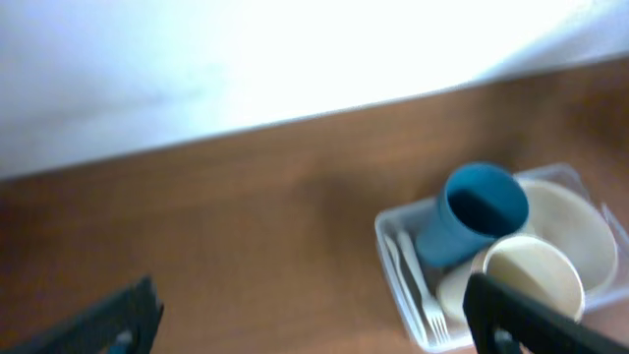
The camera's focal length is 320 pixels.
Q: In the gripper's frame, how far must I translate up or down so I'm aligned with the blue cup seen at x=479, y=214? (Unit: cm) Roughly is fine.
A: 17 cm down
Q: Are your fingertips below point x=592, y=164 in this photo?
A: yes
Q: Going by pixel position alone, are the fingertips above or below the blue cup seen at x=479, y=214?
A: below
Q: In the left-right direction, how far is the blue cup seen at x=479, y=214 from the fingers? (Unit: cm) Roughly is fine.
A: 23 cm right
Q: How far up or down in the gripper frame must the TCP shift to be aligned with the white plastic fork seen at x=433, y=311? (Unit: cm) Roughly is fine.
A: 31 cm down
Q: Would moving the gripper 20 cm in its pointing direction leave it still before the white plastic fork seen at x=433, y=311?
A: yes
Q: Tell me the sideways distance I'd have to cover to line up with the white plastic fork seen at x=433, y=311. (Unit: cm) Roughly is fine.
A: 18 cm right
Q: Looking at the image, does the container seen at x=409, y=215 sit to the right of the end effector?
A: yes
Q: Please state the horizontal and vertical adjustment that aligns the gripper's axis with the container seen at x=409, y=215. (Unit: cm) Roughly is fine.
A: 14 cm right, 19 cm down
